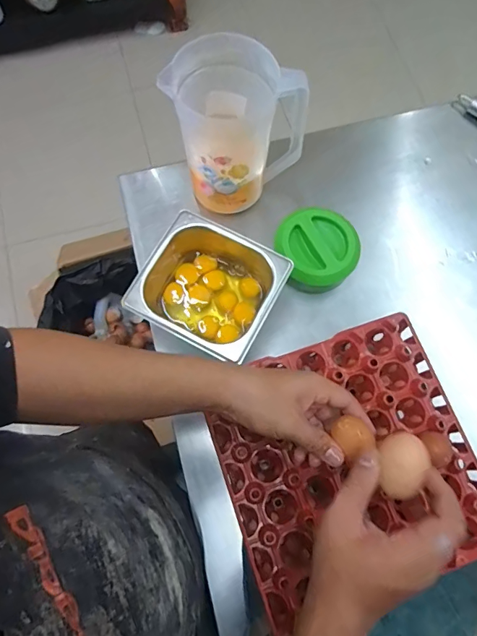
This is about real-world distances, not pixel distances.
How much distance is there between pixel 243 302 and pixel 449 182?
1.372ft

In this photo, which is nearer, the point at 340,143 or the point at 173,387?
the point at 173,387

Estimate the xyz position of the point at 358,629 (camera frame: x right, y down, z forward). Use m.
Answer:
(0.091, 0.237, 0.323)

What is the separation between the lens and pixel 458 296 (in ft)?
2.17

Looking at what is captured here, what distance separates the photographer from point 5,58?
1.85m

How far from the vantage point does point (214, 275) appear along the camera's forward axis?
0.64m

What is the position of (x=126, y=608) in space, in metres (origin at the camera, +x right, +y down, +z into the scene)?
(-0.079, 0.207, 0.303)

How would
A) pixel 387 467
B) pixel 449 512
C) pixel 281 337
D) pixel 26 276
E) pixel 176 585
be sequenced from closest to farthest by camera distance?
pixel 449 512
pixel 387 467
pixel 176 585
pixel 281 337
pixel 26 276

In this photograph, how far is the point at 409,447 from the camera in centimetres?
35.2

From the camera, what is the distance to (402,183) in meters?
0.72

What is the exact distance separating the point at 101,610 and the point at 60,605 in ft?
0.19

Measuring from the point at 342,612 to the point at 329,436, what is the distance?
137 mm

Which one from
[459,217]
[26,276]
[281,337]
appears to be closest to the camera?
[281,337]

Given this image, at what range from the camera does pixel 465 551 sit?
47.4 centimetres

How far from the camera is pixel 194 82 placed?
0.56 meters

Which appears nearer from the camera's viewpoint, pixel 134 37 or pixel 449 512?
pixel 449 512

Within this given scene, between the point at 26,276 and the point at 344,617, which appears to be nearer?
the point at 344,617

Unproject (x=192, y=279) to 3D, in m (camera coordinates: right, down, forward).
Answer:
(-0.069, -0.058, 0.637)

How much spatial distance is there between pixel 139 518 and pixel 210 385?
0.14 m

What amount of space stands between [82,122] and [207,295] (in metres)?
1.82

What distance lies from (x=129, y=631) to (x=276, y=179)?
64.5 cm

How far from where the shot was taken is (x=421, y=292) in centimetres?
66.5

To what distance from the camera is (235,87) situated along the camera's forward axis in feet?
1.92
